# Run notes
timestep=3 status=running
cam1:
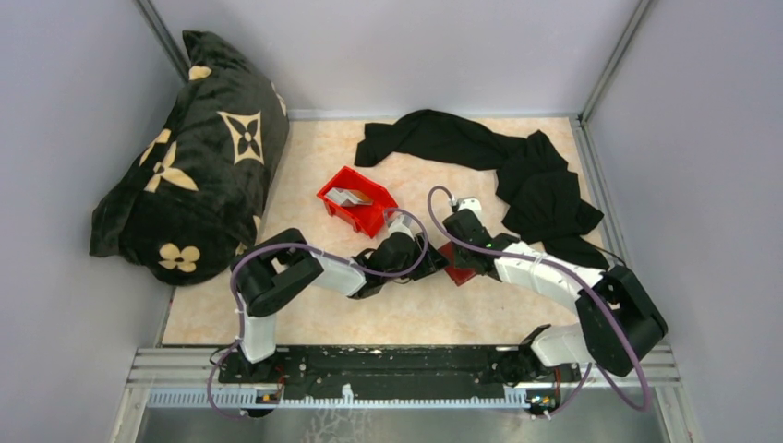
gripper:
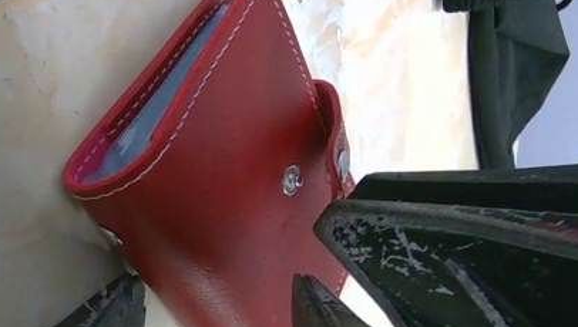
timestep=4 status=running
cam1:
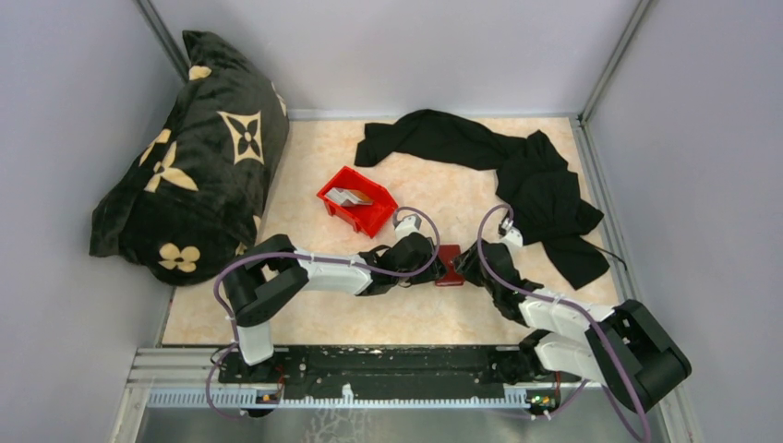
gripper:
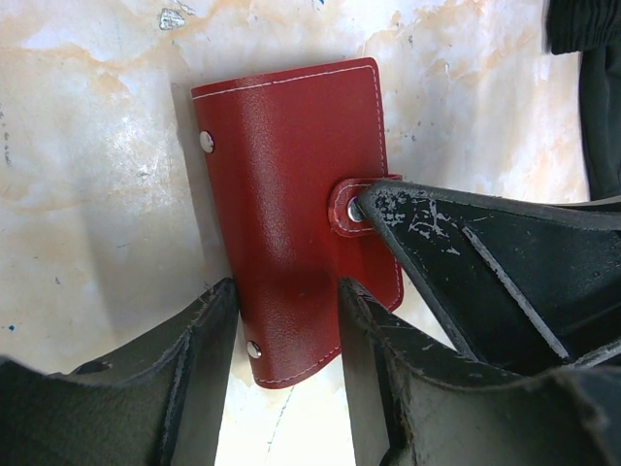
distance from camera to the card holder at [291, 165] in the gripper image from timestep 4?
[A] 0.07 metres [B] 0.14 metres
[B] 0.14 metres
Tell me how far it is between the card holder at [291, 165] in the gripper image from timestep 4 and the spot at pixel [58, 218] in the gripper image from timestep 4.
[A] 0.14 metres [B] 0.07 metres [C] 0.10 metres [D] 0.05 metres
[B] 0.07 metres
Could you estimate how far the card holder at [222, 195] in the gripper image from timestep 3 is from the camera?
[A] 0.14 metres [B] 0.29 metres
[A] 0.14 metres
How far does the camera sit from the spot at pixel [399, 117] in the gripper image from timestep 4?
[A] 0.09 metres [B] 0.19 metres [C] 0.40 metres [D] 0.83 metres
[B] 0.19 metres
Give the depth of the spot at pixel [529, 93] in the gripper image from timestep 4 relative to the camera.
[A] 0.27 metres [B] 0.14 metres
[A] 0.27 metres
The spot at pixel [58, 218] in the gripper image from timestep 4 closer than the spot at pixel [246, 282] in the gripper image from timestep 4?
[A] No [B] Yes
[B] Yes
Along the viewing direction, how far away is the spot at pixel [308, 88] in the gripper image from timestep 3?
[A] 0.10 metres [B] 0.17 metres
[B] 0.17 metres
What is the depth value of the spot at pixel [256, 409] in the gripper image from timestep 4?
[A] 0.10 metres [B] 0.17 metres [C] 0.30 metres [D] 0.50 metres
[B] 0.17 metres
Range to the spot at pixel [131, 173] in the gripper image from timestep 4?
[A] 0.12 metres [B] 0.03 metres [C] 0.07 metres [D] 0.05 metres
[A] 0.12 metres
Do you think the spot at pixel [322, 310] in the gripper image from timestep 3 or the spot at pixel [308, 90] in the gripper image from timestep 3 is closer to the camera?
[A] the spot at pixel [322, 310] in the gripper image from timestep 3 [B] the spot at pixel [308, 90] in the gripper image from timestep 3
[A] the spot at pixel [322, 310] in the gripper image from timestep 3
